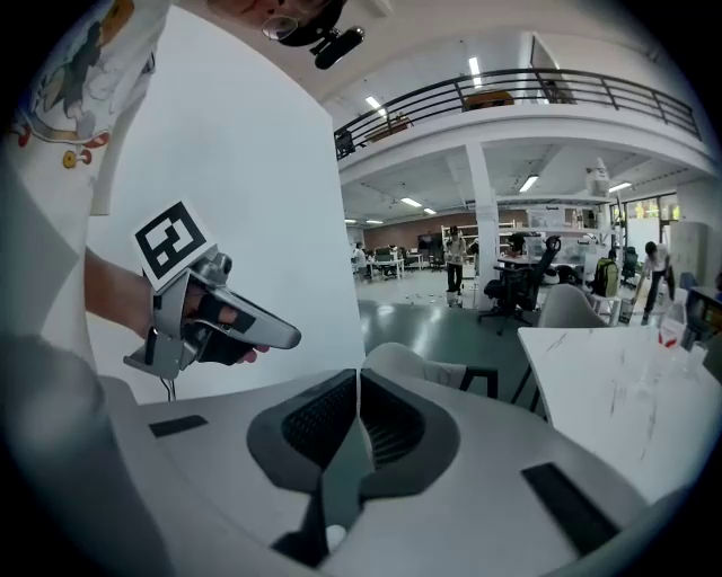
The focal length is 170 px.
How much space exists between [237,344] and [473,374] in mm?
681

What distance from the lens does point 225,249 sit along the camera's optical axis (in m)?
0.516

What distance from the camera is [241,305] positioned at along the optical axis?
0.472ft

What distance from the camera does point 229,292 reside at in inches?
5.73

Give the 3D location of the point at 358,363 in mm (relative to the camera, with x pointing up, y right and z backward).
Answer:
(-545, -25, -1175)

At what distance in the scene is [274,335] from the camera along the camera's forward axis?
15.9cm

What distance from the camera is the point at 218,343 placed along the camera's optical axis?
147 millimetres

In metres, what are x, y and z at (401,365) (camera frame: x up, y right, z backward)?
(-0.222, 0.112, -0.456)

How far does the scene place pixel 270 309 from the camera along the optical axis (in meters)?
0.672

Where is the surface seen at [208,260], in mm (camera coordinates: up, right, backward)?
(26, -144, -127)

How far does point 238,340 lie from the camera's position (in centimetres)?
15.6

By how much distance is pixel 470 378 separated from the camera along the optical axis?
502 millimetres

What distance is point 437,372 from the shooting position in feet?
1.738
